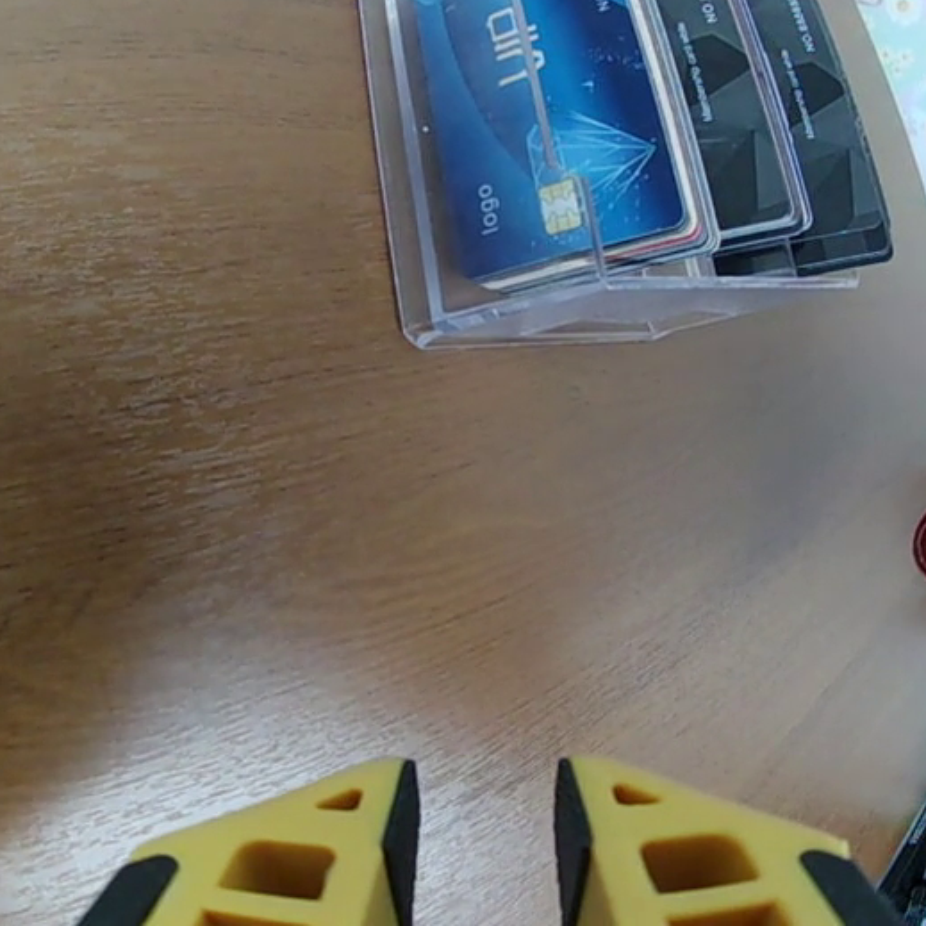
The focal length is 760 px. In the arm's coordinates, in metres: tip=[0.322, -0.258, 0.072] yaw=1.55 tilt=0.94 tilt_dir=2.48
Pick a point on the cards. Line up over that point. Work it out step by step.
Cards: pixel (561, 91)
Where the gripper would land: (304, 702)
Error right in the picture ≈ 0.034 m
Error up in the picture ≈ 0.130 m
Picture right, in the arm's axes = (cos(yaw), sin(yaw)) = (cos(1.55), sin(1.55)) = (0.021, 1.000)
Picture up, in the arm's axes = (-sin(yaw), cos(yaw)) = (-1.000, 0.021)
Move = error right × picture right + error up × picture up = 0.034 × (0.021, 1.000) + 0.130 × (-1.000, 0.021) = (-0.129, 0.037) m
Target = tip + move = (0.322, -0.258) + (-0.129, 0.037) = (0.193, -0.221) m
Length of the move = √((-0.129)² + 0.037²) = 0.134 m
Lined up before moving (within 0.02 m)? 0.134 ≥ 0.02, so no
